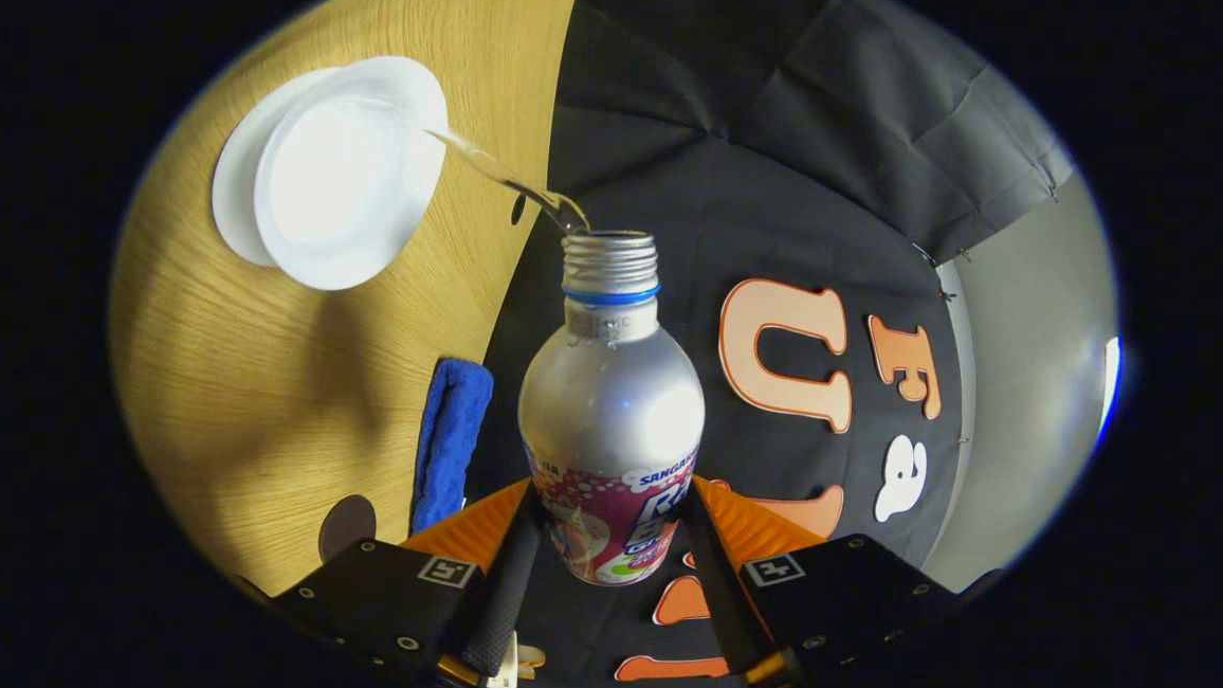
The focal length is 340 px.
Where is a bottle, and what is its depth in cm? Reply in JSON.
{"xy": [612, 395], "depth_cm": 8.9}
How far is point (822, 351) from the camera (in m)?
0.620
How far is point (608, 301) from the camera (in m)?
0.089
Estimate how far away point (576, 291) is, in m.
0.091
